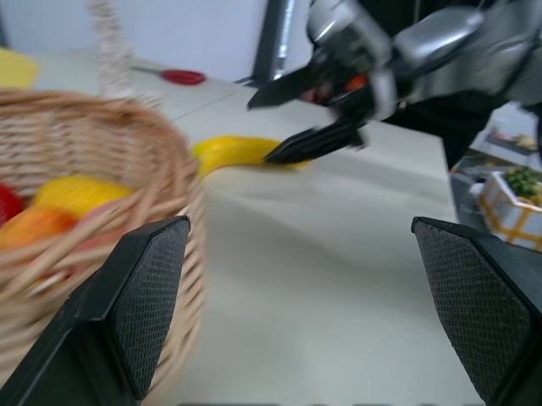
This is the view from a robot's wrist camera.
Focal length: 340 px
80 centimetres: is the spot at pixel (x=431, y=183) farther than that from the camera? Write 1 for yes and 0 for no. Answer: 0
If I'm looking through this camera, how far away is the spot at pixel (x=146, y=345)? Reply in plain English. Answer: Seen from the camera, the spot at pixel (x=146, y=345) lies at a depth of 7.1 centimetres.
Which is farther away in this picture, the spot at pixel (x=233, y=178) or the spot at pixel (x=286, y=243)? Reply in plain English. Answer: Out of the spot at pixel (x=233, y=178) and the spot at pixel (x=286, y=243), the one further from the camera is the spot at pixel (x=233, y=178).
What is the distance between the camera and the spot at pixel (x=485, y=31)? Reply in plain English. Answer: The camera sees the spot at pixel (x=485, y=31) at a depth of 24.7 centimetres.
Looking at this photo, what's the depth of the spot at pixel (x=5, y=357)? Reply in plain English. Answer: The photo places the spot at pixel (x=5, y=357) at a depth of 9.5 centimetres.
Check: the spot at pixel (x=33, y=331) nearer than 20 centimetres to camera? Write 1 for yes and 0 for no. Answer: 1
